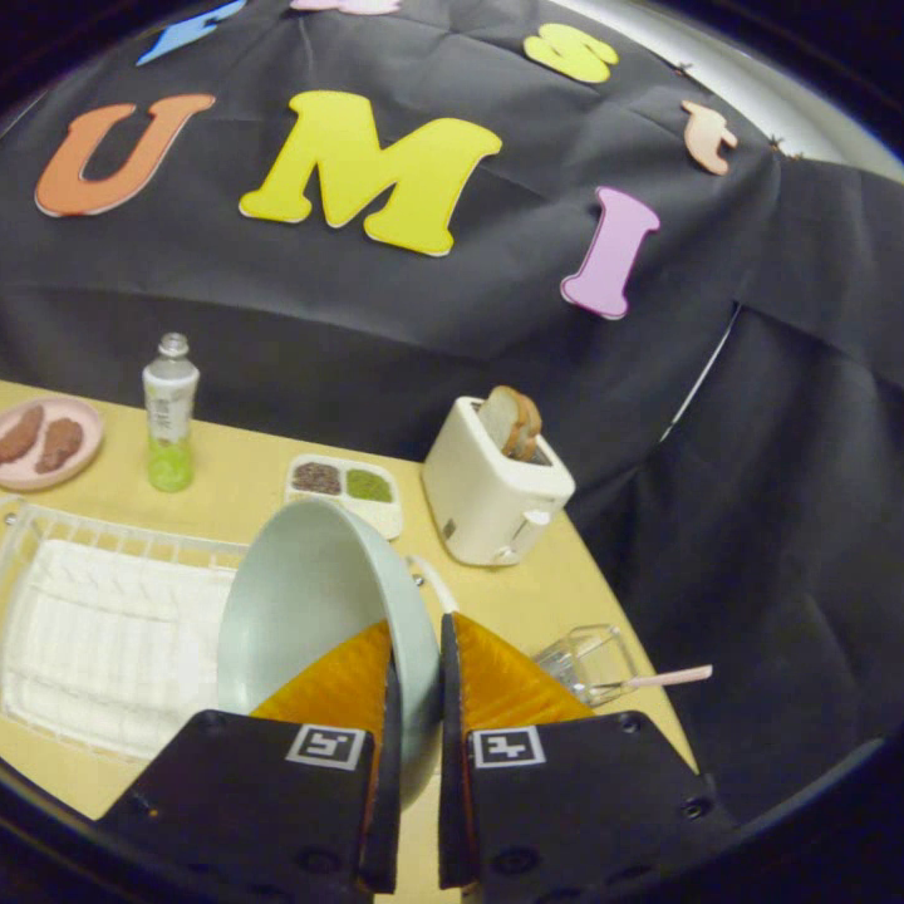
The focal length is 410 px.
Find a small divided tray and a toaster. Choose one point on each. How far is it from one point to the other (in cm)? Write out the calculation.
Small divided tray: at (344, 484), depth ≈ 58.6 cm
Toaster: at (495, 490), depth ≈ 47.5 cm
Offset across the image ≈ 20.3 cm
Depth offset = 58.6 - 47.5 = 11.1 cm
Straight-line distance = √(offset across the image² + depth offset²) = √(20.3² + 11.1²) = 23.1 cm
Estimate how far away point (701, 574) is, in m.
0.741
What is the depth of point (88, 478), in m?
0.393
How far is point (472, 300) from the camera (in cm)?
65.1
